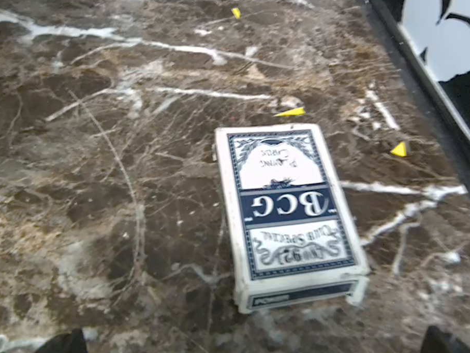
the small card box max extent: 93 mm
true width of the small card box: 64 mm
